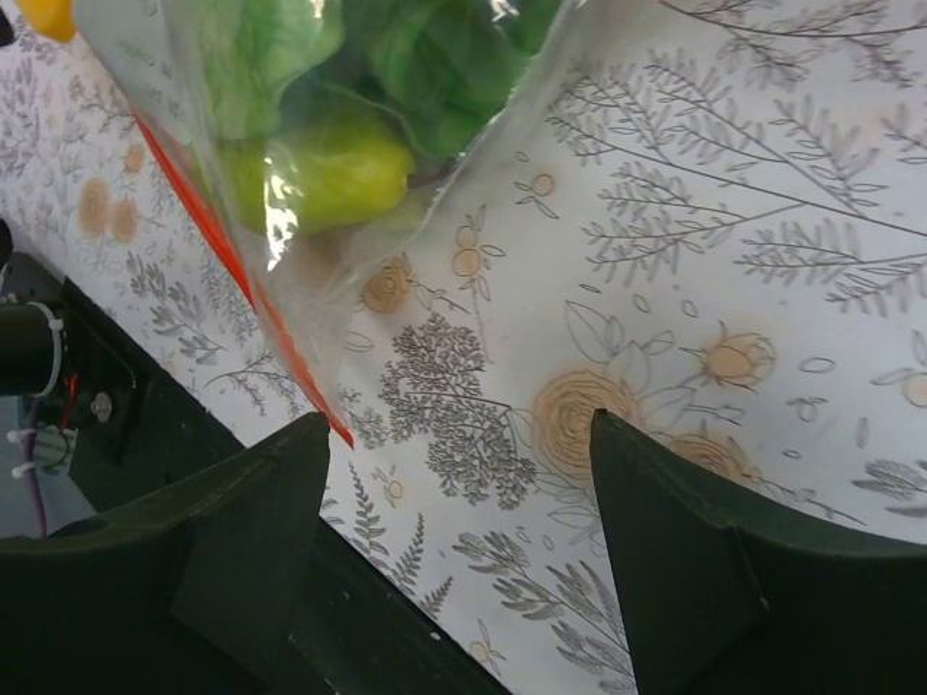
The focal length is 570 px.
Give me the depth of the smooth yellow-green fruit located at x=326, y=174. Use centimetres. Answer in JSON.
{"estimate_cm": 18.5}
Looking at the image, how far left or right of the fingertips is the smooth yellow-green fruit located at x=326, y=174? Use centimetres. Answer in JSON. Positive means right.
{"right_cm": -4.4}
